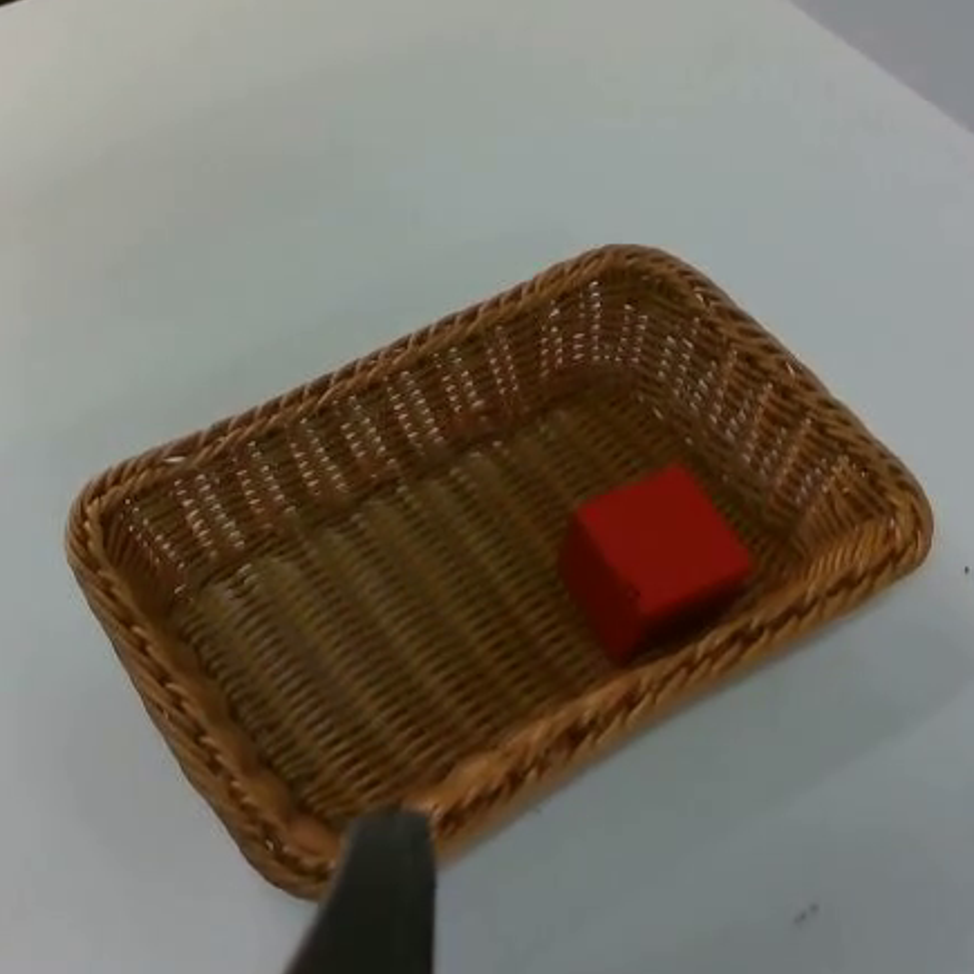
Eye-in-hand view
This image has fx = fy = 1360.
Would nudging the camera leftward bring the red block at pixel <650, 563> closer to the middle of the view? no
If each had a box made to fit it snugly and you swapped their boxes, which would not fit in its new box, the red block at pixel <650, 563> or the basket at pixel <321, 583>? the basket
